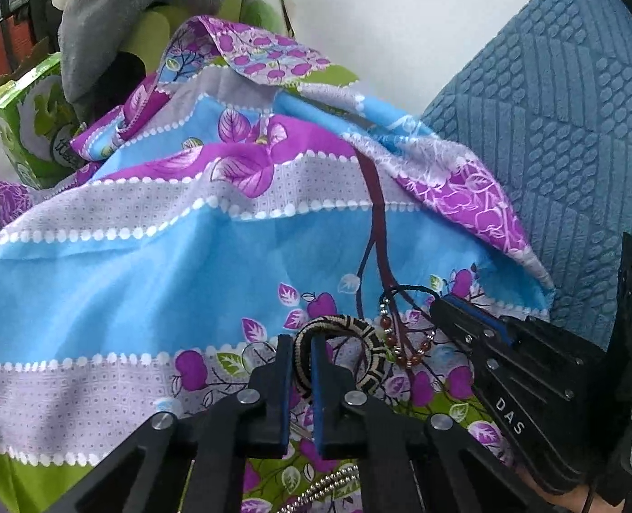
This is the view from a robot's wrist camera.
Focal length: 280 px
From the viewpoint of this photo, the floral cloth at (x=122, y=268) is 119 mm away.
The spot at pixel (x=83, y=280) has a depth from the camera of 110 mm.
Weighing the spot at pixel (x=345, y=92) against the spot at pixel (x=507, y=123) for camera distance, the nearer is the spot at pixel (x=507, y=123).
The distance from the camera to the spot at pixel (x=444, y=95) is 186 mm.
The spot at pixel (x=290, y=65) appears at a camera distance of 266 mm.
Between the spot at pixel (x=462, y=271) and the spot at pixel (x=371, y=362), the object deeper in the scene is the spot at pixel (x=462, y=271).
